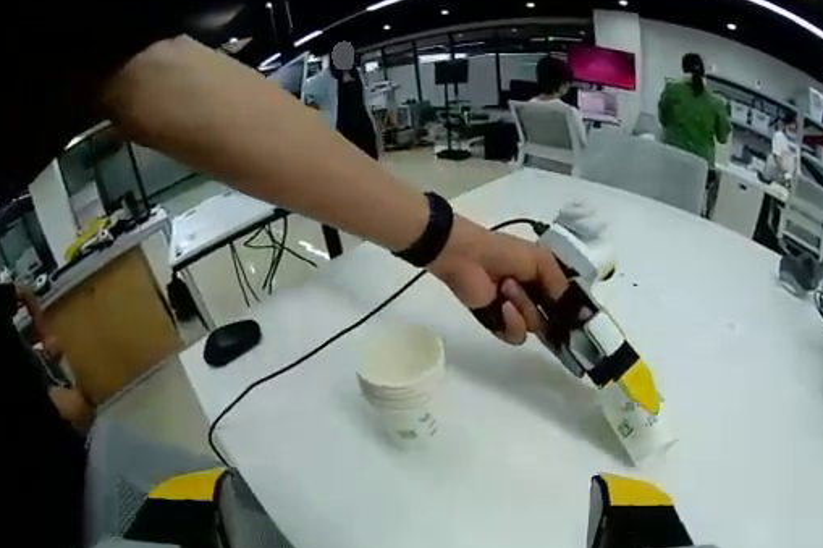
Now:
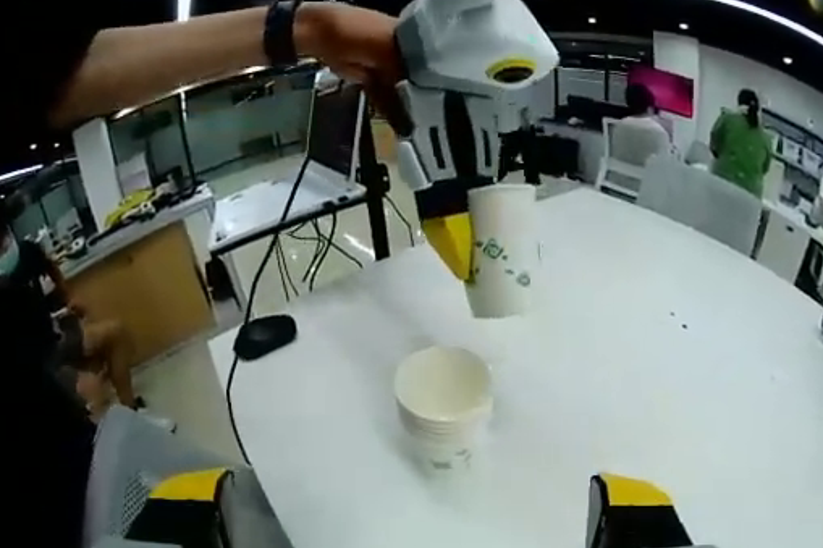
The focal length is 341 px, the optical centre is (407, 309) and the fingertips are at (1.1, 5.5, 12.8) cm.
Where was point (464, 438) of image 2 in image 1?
[425, 403]
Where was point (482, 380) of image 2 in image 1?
[434, 346]
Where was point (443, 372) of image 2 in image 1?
[400, 345]
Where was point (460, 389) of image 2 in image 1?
[417, 356]
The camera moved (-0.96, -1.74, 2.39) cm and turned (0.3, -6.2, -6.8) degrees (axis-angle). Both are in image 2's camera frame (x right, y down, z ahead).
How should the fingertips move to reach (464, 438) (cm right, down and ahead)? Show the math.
Match in image 1: (425, 403)
Lens distortion: too large to triangulate
Depth ≈ 24.4 cm
Right of the camera ≈ 4.4 cm
Down from the camera ≈ 9.9 cm
From the fingertips = (right, down, depth) − fingertips = (4.4, 9.9, 24.4) − (1.1, 5.5, 12.8) = (3.3, 4.4, 11.6) cm
Would the fingertips close on that exact spot? no
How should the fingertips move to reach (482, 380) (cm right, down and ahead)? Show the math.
Match in image 1: (434, 346)
Lens distortion: too large to triangulate
Depth ≈ 25.1 cm
Right of the camera ≈ 5.7 cm
Down from the camera ≈ 5.4 cm
From the fingertips = (right, down, depth) − fingertips = (5.7, 5.4, 25.1) − (1.1, 5.5, 12.8) = (4.6, -0.1, 12.3) cm
Would the fingertips close on that exact spot? no
